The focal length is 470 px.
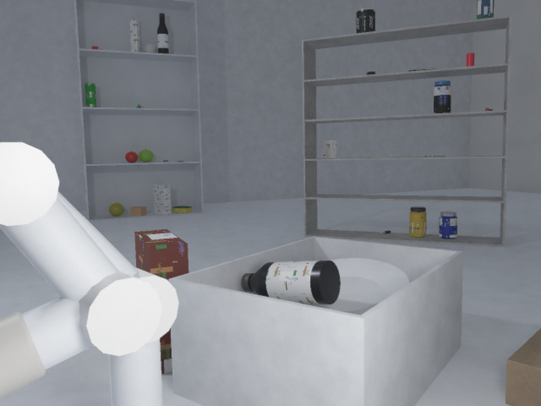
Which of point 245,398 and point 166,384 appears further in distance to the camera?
point 166,384

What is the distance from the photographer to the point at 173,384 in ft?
2.260

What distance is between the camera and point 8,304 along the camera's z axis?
3.696 feet

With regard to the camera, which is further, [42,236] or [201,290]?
[201,290]

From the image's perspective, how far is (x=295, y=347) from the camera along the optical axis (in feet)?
1.818

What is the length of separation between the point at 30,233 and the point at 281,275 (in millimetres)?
382

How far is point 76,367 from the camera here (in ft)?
2.569

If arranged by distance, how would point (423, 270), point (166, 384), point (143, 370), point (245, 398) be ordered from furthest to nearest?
point (423, 270) > point (166, 384) > point (245, 398) > point (143, 370)

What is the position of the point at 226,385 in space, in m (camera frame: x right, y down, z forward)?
(-0.057, 0.240, 0.626)

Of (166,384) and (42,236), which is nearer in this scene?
(42,236)

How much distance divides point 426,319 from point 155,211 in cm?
229.8

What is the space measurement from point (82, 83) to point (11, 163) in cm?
247.5

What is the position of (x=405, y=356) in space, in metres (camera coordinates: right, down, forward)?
(0.172, 0.196, 0.606)

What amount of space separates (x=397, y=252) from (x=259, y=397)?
1.346 feet

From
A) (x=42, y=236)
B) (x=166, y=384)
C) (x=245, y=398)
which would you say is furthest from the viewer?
(x=166, y=384)

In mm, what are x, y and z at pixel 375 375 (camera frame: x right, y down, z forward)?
(118, 192, 531)

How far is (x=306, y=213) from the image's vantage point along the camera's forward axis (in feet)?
6.433

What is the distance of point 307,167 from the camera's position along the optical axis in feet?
6.423

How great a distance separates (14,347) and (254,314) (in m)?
0.274

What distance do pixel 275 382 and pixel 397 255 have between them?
402 mm

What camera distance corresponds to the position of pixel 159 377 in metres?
0.519

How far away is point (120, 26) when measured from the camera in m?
2.689

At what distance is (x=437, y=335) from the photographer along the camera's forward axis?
2.353ft
